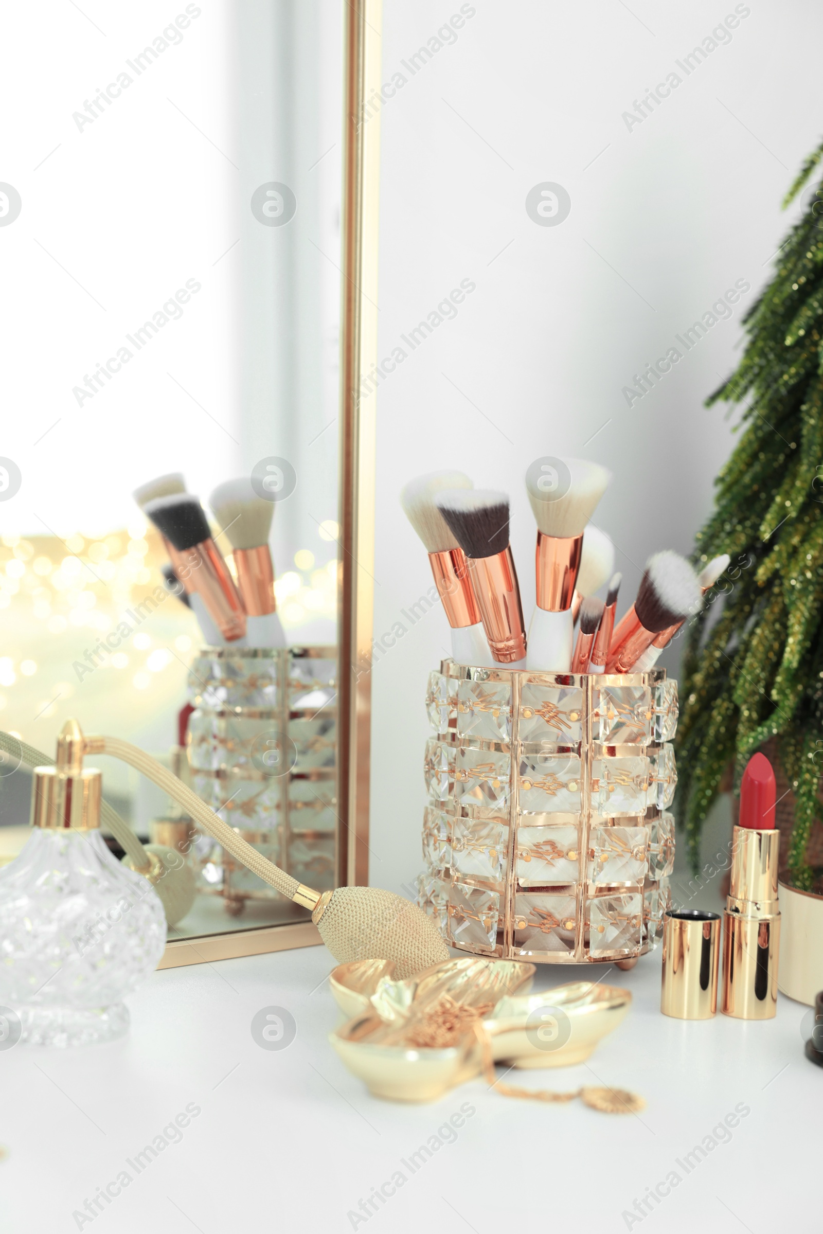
Estimate the camera's range to pixel x=306, y=607. I need it in inches. Number only.
27.1
Looking from the camera, how much further away is pixel x=646, y=225 than the white brush bristles located at x=428, y=508? I need it in inches. Number only.
7.3
Of the two, the makeup brush located at x=560, y=558 and pixel x=821, y=613, which is closest to the camera?
makeup brush located at x=560, y=558
For this image, determine the depth of the gold lipstick tube located at x=750, y=926. I need it in inches. Number only.
23.9
So how far away from us is pixel x=225, y=704 in this picture? I need it in inches. Number only.
26.1
How far is the gold lipstick tube located at x=750, y=926 from the makeup brush located at x=560, y=558? I need it in inches. Number only.
6.1
